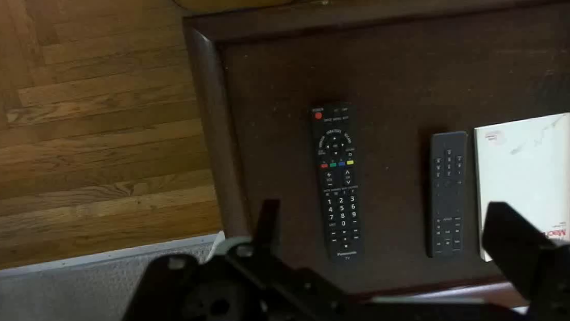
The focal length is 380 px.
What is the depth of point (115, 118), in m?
1.133
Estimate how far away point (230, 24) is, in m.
0.433
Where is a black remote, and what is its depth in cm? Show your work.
Position in the image: (333, 116)
Opposite edges: (319, 184), (356, 180)
Span in the image = sqrt((356 - 319)^2 + (184 - 180)^2) = 37 px
Real span ≈ 4.6 cm
Depth = focal length * real span / span in the image = 380 * 4.6 / 37 = 47.2 cm
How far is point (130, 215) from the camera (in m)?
1.213
